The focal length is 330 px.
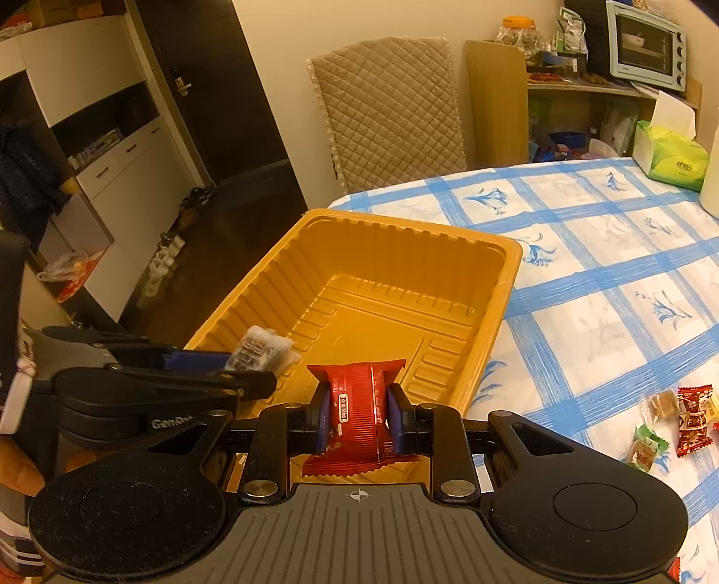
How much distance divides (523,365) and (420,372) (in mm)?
85

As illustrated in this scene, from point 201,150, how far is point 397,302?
3.028 meters

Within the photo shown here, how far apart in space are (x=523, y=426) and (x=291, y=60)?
4.088ft

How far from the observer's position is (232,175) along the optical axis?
2776 millimetres

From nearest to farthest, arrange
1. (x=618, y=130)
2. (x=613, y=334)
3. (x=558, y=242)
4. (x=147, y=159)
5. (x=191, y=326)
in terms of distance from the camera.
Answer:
(x=613, y=334)
(x=558, y=242)
(x=618, y=130)
(x=191, y=326)
(x=147, y=159)

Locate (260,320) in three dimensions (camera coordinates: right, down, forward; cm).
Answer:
(-8.9, 0.9, 29.6)

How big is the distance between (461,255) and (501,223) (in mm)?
138

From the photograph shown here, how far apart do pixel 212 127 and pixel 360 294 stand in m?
2.895

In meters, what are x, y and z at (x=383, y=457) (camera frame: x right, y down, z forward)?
(0.009, 0.055, 0.118)

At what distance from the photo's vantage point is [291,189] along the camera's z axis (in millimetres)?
2301

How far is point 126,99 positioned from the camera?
174.0 centimetres

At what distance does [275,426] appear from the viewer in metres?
0.081

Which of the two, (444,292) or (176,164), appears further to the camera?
(176,164)

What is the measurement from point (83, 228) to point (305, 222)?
1.956m

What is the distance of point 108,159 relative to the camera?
1.531 metres

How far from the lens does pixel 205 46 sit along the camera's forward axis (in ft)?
6.128

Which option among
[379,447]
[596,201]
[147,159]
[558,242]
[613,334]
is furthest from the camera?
[147,159]

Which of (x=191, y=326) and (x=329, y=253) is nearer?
(x=329, y=253)

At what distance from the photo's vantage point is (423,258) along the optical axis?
0.295m

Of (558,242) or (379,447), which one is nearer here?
(379,447)

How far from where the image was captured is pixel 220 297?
1656 mm

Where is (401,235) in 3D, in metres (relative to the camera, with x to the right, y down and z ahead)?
(0.038, -0.067, 0.294)

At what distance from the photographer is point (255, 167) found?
8.935ft
